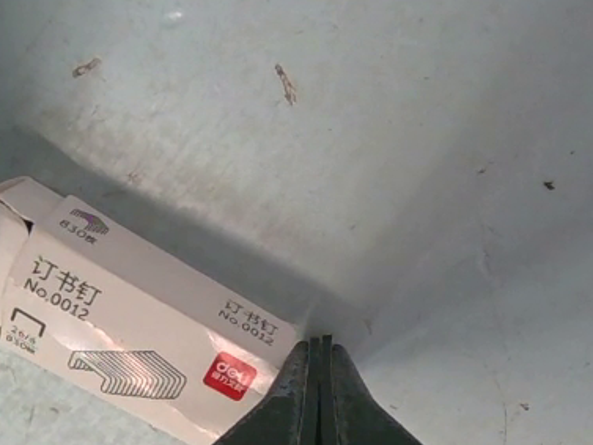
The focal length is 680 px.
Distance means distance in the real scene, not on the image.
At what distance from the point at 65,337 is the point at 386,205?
6.8 cm

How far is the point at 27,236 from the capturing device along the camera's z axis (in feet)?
0.419

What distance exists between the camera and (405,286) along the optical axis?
0.141 metres

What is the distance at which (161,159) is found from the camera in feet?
0.444

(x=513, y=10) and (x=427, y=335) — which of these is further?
(x=427, y=335)

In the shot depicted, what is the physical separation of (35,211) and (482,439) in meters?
0.110

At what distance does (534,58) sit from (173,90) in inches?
2.59

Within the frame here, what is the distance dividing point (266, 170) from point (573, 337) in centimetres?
7.4

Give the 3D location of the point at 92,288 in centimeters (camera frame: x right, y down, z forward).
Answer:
(-3.8, 1.3, 12.9)

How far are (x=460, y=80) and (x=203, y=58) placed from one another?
0.047m

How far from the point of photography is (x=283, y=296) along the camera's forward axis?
0.475ft

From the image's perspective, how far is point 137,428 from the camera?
16.3cm

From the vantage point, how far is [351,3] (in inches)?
4.75

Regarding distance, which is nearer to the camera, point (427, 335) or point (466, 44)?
point (466, 44)

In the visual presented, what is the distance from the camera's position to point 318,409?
0.102 metres

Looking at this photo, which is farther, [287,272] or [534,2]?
[287,272]

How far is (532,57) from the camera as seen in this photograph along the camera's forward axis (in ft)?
0.397

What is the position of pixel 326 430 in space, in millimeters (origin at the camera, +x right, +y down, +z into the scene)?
(4, 29, 93)

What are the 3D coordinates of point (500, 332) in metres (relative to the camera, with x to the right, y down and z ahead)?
(0.044, 0.024, 0.143)

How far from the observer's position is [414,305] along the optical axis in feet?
0.468
